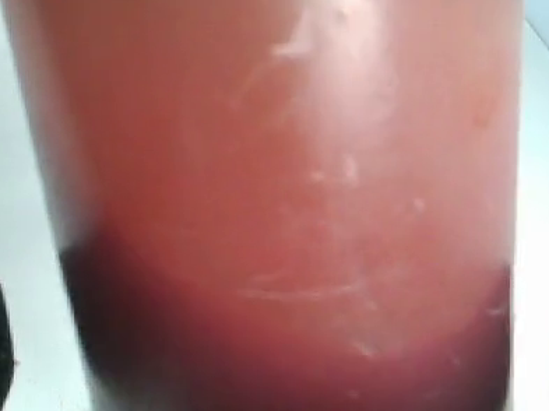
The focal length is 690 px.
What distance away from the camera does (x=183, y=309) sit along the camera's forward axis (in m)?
0.081

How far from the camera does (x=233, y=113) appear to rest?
0.072 metres

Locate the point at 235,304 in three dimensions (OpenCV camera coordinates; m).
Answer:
(-0.004, 0.011, 0.079)

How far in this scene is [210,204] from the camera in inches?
2.98

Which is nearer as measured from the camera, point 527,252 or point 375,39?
point 375,39

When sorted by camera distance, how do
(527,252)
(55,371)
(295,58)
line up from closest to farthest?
(295,58) < (55,371) < (527,252)

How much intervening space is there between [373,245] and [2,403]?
0.186 feet

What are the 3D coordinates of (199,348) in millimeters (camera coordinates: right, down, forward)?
(-9, 17, 82)

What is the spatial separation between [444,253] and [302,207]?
0.063 ft

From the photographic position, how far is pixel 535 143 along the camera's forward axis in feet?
1.503

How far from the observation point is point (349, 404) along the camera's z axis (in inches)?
3.34

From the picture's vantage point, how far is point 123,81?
0.242 feet

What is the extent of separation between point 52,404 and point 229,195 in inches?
2.27

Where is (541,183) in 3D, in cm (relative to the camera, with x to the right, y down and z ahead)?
(17.1, -1.4, 44.3)

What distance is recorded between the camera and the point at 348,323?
0.262ft

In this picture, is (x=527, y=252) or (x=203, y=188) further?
(x=527, y=252)

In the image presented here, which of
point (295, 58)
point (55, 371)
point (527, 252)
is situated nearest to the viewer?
point (295, 58)

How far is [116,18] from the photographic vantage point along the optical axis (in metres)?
0.071

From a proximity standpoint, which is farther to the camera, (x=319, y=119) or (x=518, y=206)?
(x=518, y=206)

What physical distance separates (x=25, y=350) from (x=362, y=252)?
0.053 m

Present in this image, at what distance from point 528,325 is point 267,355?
4.9 cm

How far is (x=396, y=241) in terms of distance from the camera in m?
0.078
